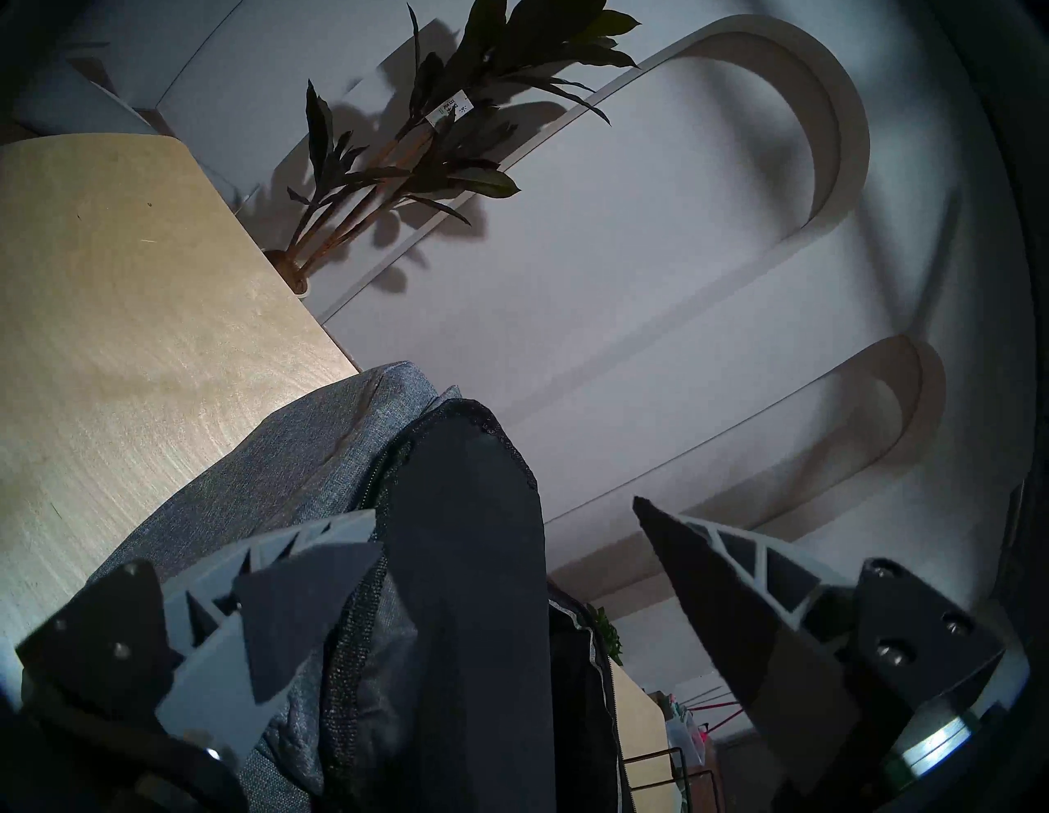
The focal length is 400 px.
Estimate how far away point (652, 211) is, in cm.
141.2
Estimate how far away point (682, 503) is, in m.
1.952
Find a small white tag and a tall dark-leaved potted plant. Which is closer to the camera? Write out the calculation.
Small white tag: pixel (457, 105), depth ≈ 101.3 cm
Tall dark-leaved potted plant: pixel (435, 159), depth ≈ 112.5 cm
Depths: 101.3 < 112.5
Closer: small white tag
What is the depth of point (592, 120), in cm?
129.9
